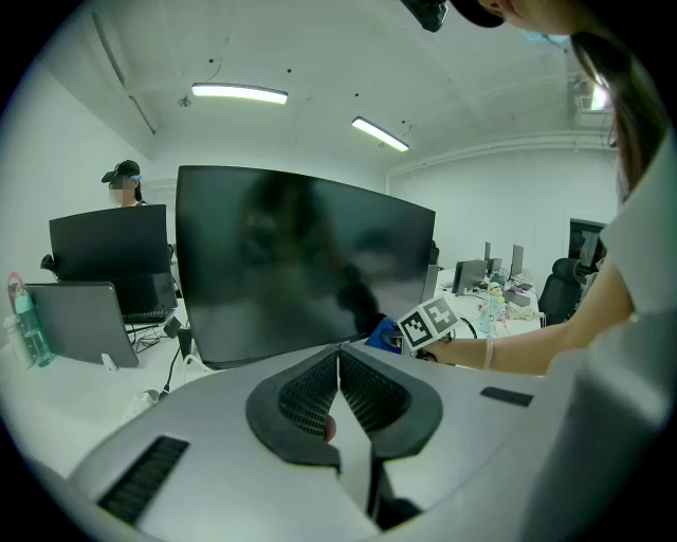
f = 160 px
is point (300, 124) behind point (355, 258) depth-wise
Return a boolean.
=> True
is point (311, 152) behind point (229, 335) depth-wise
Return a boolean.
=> True
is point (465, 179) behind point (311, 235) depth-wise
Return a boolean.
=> True
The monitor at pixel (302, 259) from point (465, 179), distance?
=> 355.2 centimetres.
